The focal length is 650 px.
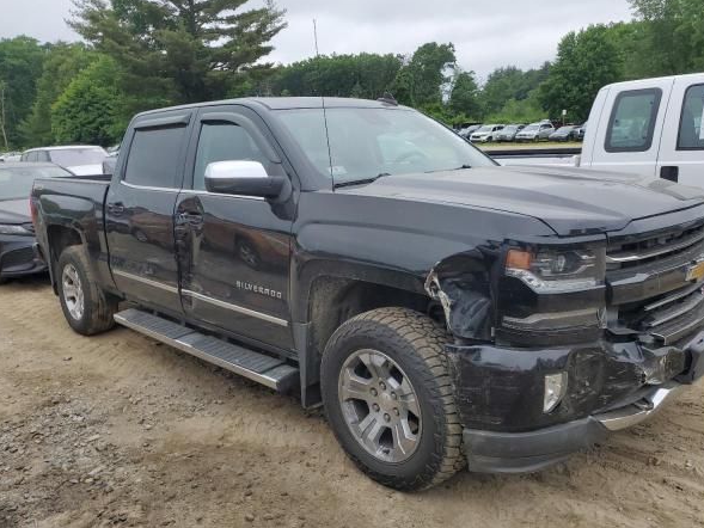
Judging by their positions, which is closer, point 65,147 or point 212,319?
point 212,319

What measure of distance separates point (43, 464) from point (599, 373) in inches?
117

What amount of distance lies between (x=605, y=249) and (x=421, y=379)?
3.04 feet

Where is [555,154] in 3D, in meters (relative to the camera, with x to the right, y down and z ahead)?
(2.41, -1.29, 7.65)

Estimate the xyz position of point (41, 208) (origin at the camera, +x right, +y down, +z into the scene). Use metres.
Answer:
(-2.85, -0.51, 5.97)

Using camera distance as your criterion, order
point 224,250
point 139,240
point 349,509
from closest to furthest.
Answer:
point 349,509 → point 224,250 → point 139,240

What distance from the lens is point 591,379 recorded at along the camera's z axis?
2611 mm

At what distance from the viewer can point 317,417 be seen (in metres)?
3.96

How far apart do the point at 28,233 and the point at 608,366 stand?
7.37 m

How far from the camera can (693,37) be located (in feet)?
104

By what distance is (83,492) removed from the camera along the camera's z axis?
3297mm

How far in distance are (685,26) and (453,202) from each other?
118ft

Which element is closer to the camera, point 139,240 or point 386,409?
point 386,409

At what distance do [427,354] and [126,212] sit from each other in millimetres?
2819

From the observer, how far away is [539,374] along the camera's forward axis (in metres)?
2.52

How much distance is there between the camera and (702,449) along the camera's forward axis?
132 inches

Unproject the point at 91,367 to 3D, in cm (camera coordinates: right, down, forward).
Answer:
(-204, 81, 509)

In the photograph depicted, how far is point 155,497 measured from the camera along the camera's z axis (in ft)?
10.5

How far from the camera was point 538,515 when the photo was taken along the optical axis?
290 cm

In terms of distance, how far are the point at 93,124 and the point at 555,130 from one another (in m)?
35.8

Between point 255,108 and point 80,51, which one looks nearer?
point 255,108

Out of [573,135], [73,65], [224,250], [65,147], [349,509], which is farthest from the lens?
[73,65]

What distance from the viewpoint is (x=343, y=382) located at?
10.4 feet
